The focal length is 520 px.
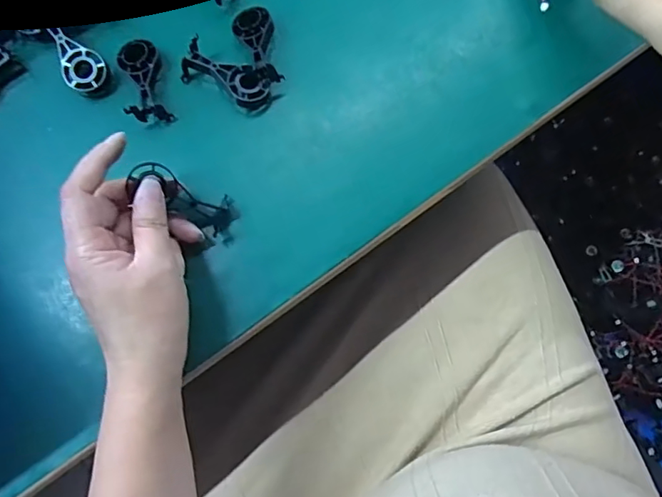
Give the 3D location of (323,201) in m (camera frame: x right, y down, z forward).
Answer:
(-0.005, -0.032, 0.354)

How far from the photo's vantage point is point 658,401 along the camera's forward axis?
66.5 centimetres

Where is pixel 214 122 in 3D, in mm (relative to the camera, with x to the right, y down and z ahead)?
(-83, -89, 372)

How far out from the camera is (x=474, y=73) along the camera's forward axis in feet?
1.27

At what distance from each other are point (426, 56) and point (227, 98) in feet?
0.49

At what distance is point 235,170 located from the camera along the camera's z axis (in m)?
0.36

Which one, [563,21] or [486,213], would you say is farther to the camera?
[486,213]

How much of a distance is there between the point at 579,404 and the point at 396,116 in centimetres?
26.5

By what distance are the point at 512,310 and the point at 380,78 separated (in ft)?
0.71

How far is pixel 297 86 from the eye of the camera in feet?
1.24

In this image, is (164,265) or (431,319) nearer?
(164,265)

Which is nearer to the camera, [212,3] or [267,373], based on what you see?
[212,3]

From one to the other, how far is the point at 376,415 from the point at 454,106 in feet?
0.83

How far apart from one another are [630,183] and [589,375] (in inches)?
16.28

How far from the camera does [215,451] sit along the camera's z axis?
44.1 cm

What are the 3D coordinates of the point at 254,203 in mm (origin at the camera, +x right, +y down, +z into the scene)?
(-51, -30, 351)

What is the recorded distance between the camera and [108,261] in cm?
28.4

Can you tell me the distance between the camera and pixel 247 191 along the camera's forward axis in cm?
35.3

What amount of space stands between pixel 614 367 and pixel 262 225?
55.5 centimetres

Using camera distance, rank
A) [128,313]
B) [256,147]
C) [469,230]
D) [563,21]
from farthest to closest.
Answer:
1. [469,230]
2. [563,21]
3. [256,147]
4. [128,313]

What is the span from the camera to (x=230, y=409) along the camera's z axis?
452 mm

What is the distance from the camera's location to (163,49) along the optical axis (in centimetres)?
38.0

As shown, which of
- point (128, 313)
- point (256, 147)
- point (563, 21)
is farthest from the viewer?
point (563, 21)
